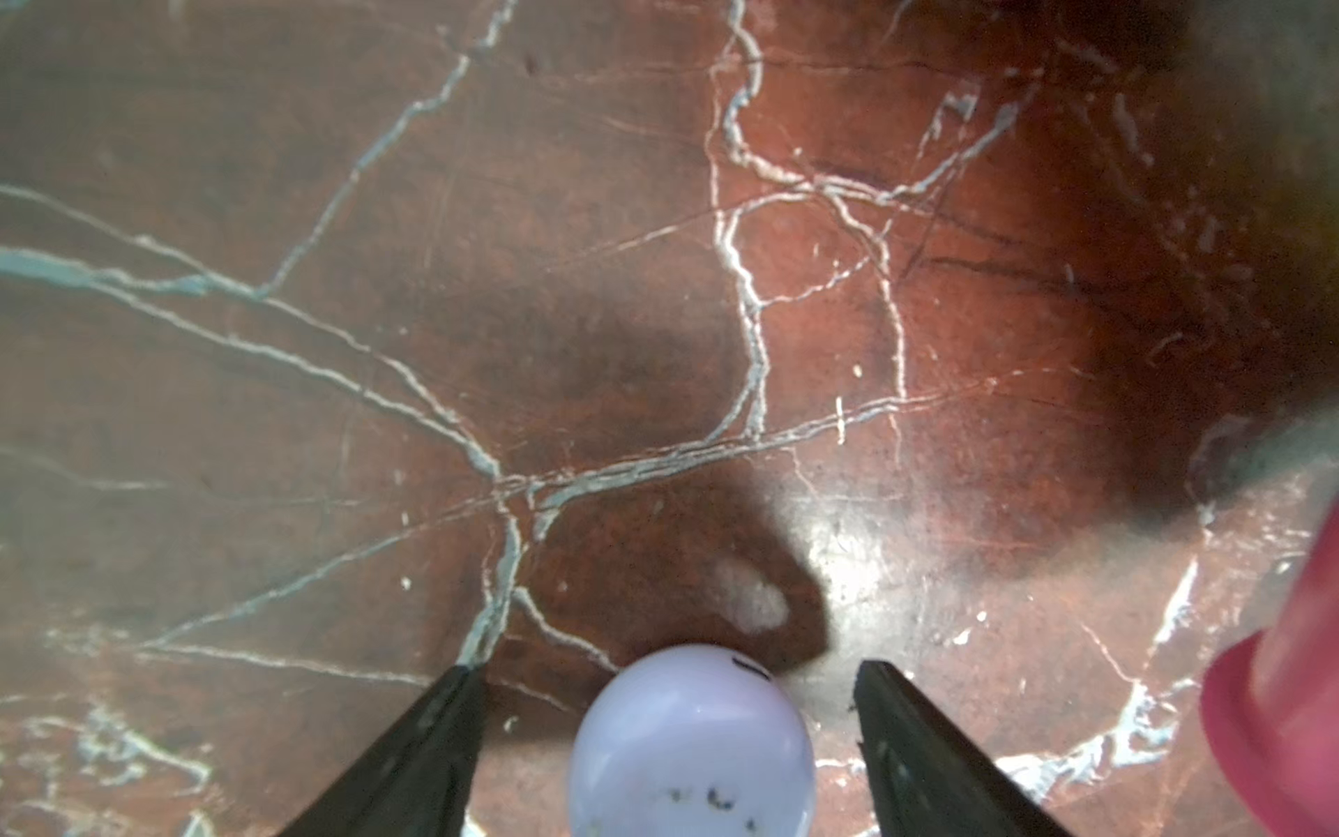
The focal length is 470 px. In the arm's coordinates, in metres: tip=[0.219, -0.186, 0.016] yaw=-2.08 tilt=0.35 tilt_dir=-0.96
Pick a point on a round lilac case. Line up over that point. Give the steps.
Round lilac case: at (690, 754)
Where the gripper would land: (669, 681)
Error right in the image ≈ 0.001 m
Error up in the image ≈ -0.003 m
Image right, in the arm's axes = (cos(yaw), sin(yaw)) = (cos(-2.08), sin(-2.08)) = (-0.487, -0.873)
Image up, in the arm's axes = (-sin(yaw), cos(yaw)) = (0.873, -0.487)
Move = error right × image right + error up × image up = 0.001 × (-0.487, -0.873) + (-0.003) × (0.873, -0.487) = (-0.003, 0.001) m
Goal = tip + move = (0.219, -0.186) + (-0.003, 0.001) = (0.216, -0.185) m
Distance to move = √((-0.003)² + 0.001²) = 0.003 m
Lined up before the move (within 0.02 m)? 0.003 < 0.02, so yes
